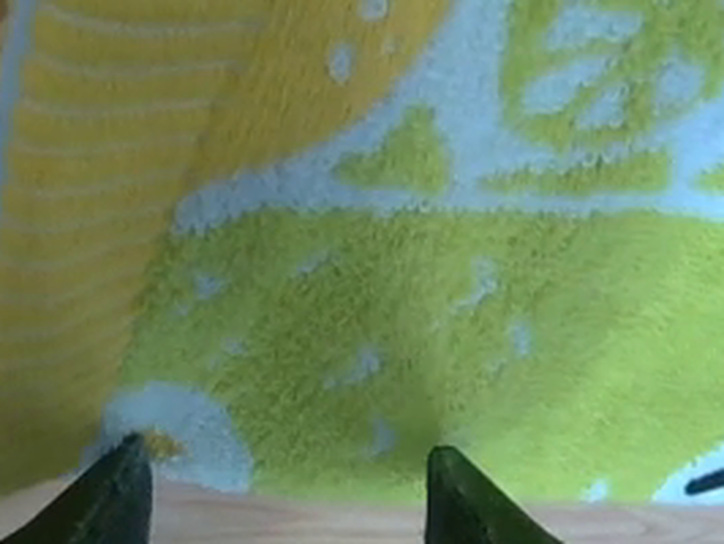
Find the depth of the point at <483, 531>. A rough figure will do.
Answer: About 11 centimeters.
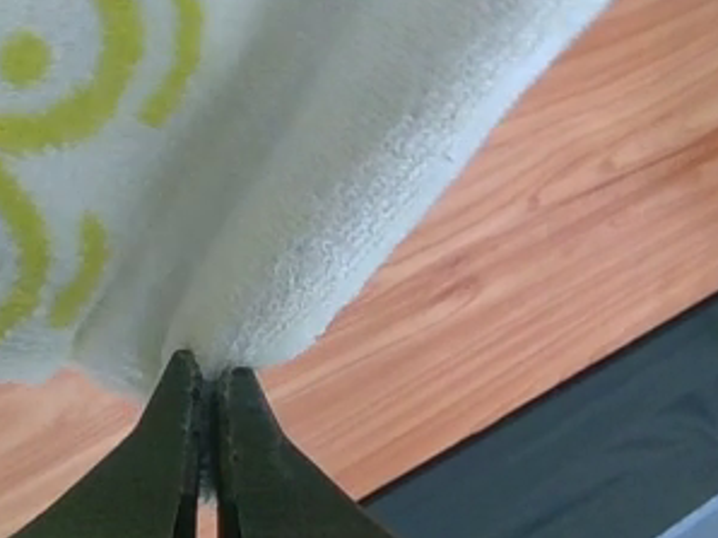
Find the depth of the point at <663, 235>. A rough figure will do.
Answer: About 28 centimeters.
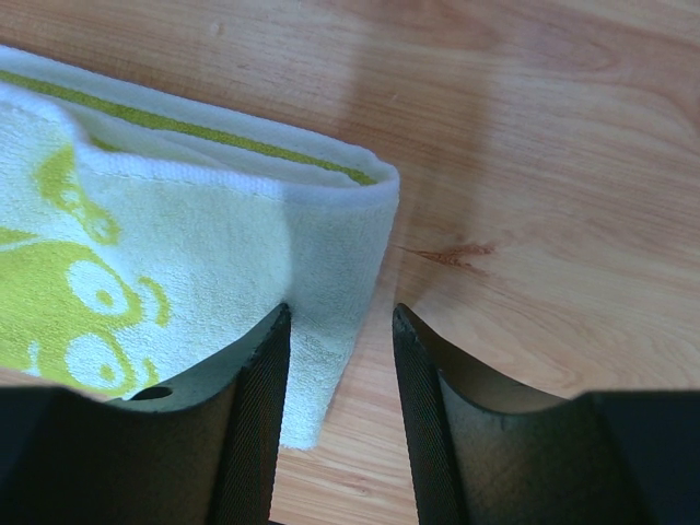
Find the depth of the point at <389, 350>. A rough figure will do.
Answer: About 16 centimeters.
